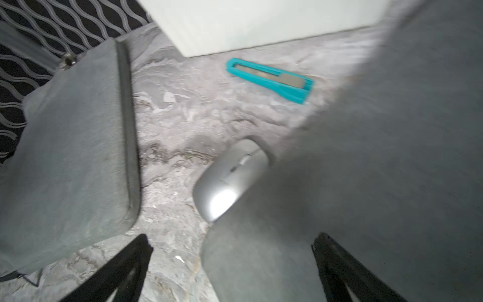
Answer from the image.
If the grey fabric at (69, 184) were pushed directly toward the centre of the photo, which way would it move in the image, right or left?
right
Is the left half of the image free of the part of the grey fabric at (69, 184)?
no
